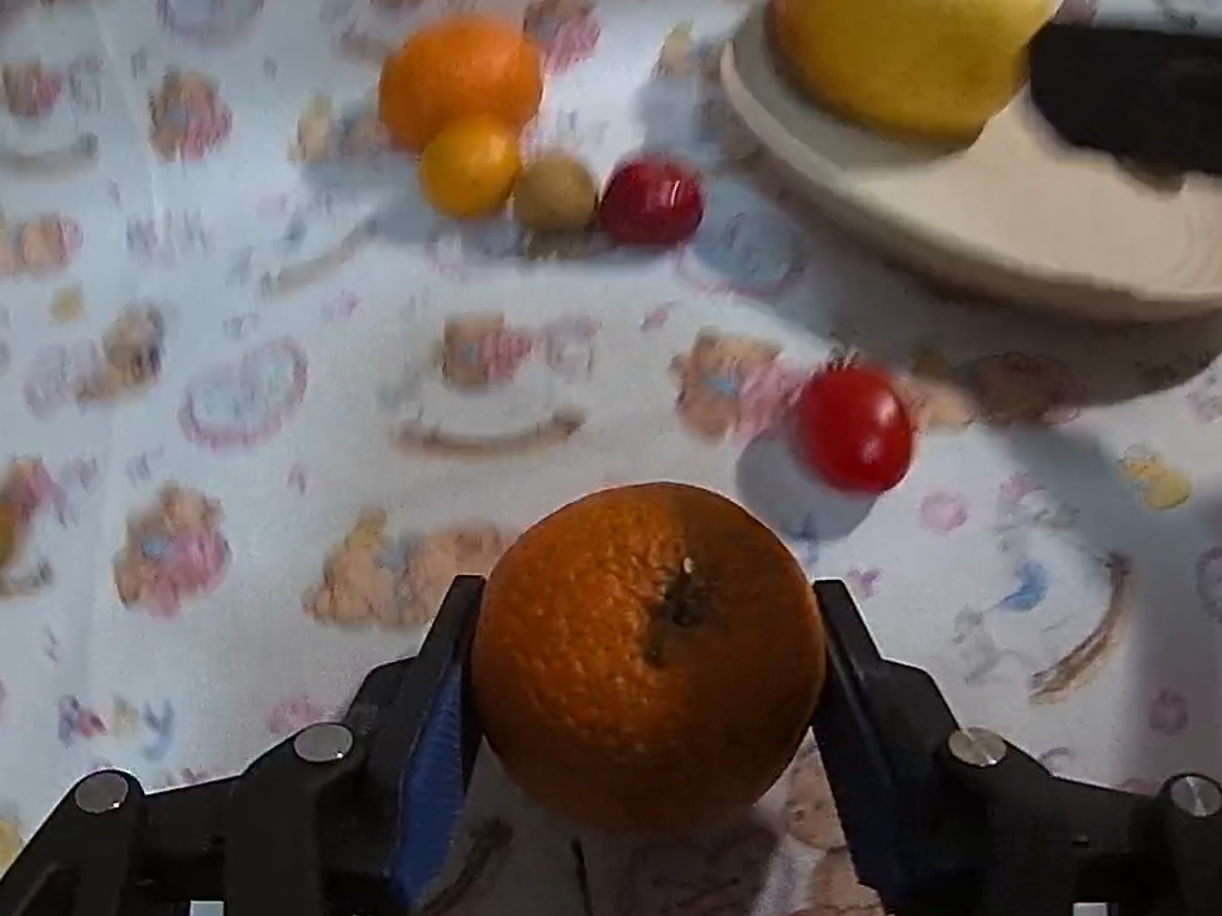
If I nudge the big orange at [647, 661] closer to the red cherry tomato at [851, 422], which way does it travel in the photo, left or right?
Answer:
Right
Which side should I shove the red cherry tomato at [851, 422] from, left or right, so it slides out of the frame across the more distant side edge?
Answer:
Right
